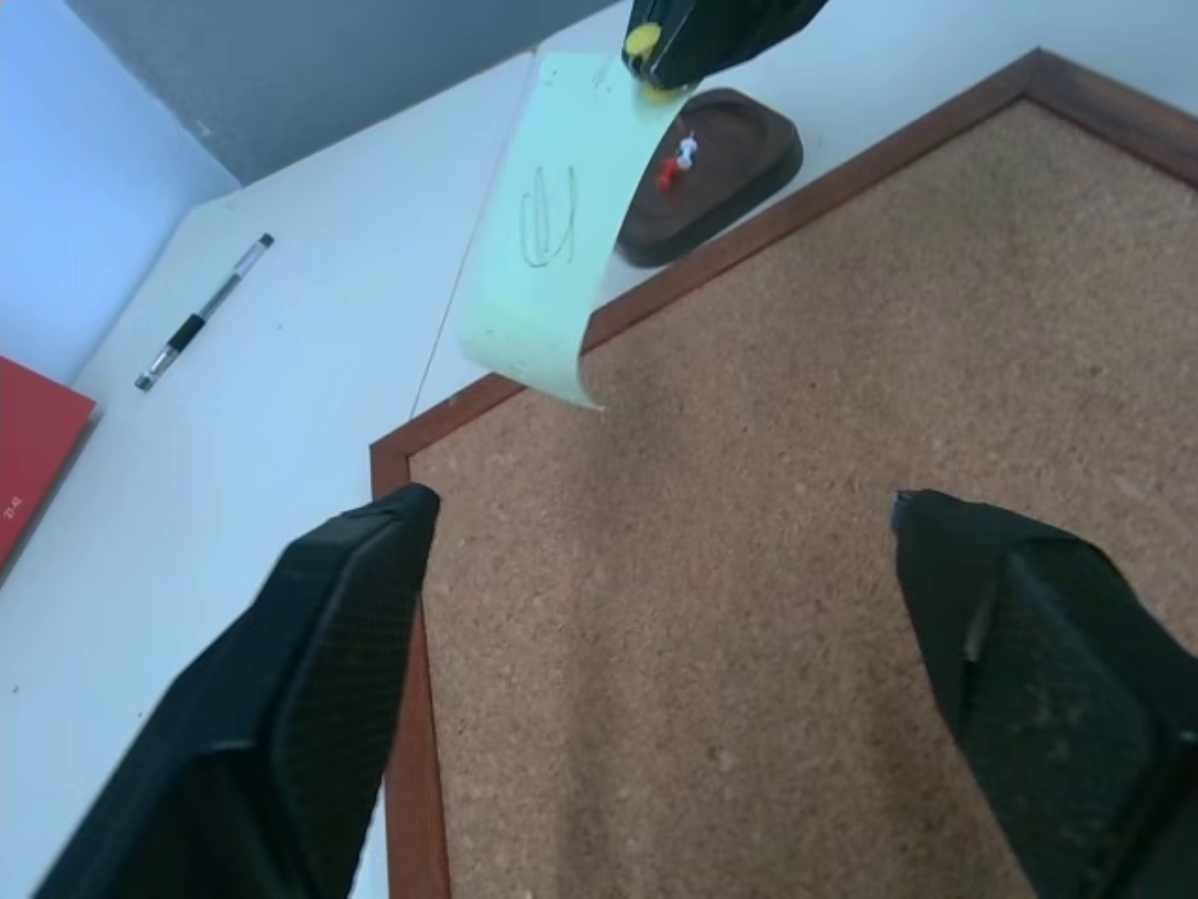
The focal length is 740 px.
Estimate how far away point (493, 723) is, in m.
0.203
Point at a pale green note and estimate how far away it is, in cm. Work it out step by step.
Position in the image: (588, 132)
Edge pixels: (518, 378), (613, 56)
Size in the image = sqrt((613 - 518)^2 + (378 - 56)^2) = 336 px
Physical size ≈ 6.7 cm
Distance = focal length * physical size / size in the image = 740 * 6.7 / 336 = 14.8 cm
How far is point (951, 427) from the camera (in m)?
0.190
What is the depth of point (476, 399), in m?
0.288
